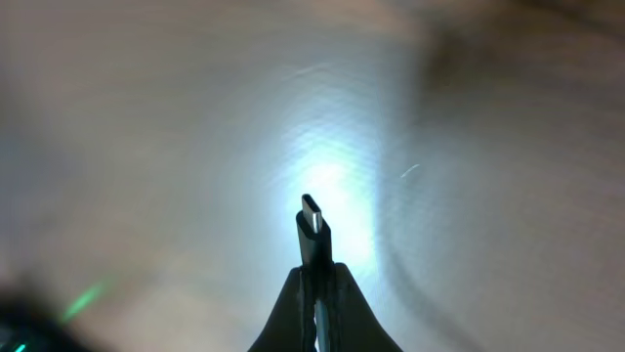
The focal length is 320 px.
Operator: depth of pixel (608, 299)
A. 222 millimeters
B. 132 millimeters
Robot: B. 132 millimeters
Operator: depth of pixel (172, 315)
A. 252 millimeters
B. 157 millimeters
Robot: A. 252 millimeters
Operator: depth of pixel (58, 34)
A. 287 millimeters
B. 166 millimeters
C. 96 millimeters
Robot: B. 166 millimeters
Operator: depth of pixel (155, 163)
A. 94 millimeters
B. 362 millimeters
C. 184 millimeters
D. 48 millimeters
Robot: C. 184 millimeters
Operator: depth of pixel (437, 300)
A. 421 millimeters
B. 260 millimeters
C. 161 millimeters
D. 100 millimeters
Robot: C. 161 millimeters
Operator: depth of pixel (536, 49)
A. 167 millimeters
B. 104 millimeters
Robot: B. 104 millimeters
